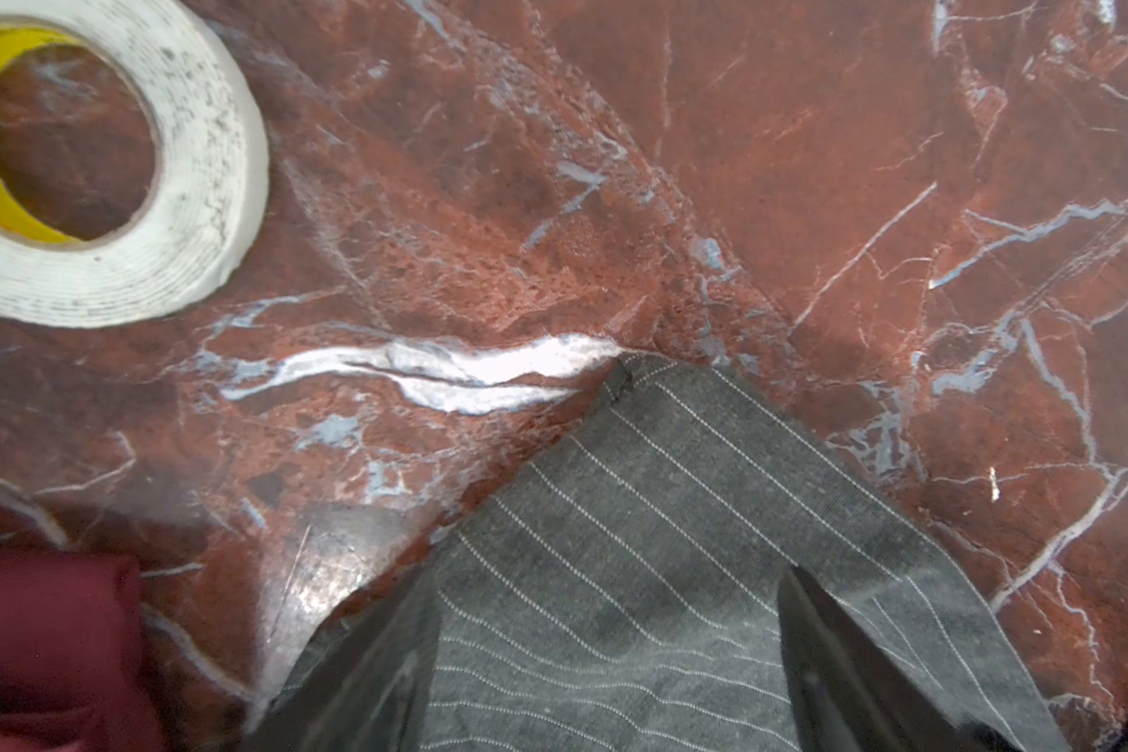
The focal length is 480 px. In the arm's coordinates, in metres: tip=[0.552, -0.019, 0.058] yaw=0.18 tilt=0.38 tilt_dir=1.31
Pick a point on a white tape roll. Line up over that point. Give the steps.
White tape roll: at (80, 122)
Going straight down, the gripper lands at: (582, 508)
Gap right in the image ≈ -0.109 m
Gap up in the image ≈ 0.091 m
Image right, in the arm's axes = (cos(yaw), sin(yaw)) = (cos(0.18), sin(0.18)) = (0.984, 0.179)
Image up, in the arm's axes = (-sin(yaw), cos(yaw)) = (-0.179, 0.984)
Move = gap right × image right + gap up × image up = -0.109 × (0.984, 0.179) + 0.091 × (-0.179, 0.984) = (-0.124, 0.070) m
Target = tip + move = (0.552, -0.019) + (-0.124, 0.070) = (0.428, 0.051) m
Distance to move = √((-0.124)² + 0.070²) = 0.142 m
Already lined up (within 0.02 m)? 0.142 ≥ 0.02, so no
